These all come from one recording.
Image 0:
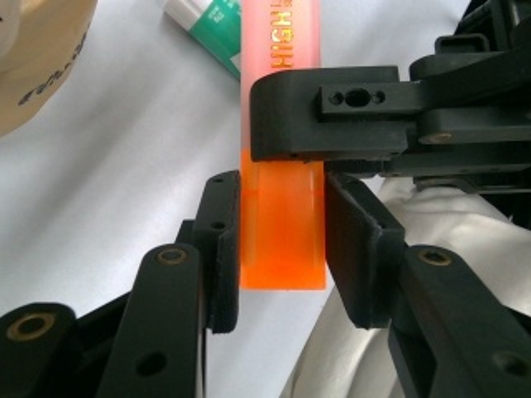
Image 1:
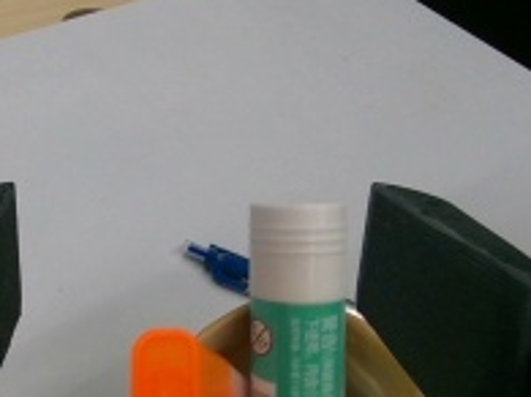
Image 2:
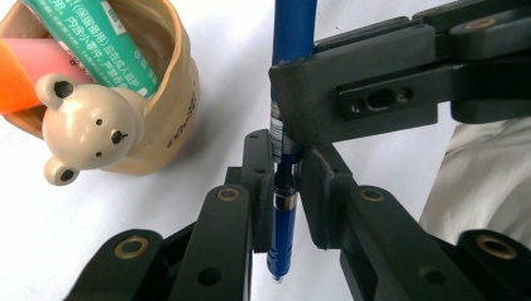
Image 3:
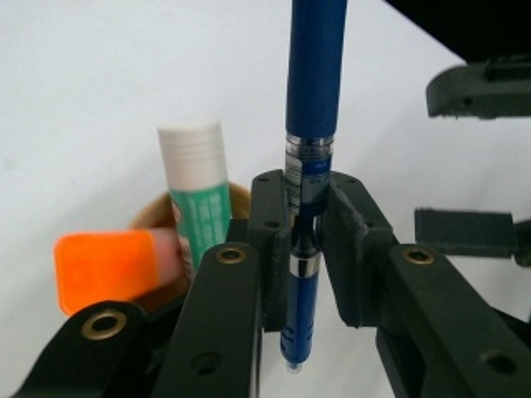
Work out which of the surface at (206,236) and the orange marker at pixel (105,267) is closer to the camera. The orange marker at pixel (105,267).
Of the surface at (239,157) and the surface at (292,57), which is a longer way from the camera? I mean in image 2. The surface at (239,157).
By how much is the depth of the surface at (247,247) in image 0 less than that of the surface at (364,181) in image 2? 4.3 in.
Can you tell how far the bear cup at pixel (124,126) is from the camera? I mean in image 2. About 3.5 in.
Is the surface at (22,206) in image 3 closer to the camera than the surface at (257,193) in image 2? No.
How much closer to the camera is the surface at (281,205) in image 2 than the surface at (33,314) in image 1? 4.5 in.
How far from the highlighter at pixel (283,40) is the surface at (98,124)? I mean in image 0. About 3.6 in.
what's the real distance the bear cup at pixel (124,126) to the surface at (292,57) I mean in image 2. About 2.3 in.
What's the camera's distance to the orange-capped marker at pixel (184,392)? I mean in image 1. About 4.2 in.
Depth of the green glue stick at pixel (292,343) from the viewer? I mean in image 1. About 6.0 in.
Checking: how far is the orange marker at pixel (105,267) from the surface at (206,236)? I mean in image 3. About 2.0 in.
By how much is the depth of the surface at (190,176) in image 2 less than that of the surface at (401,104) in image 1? 9.1 in.
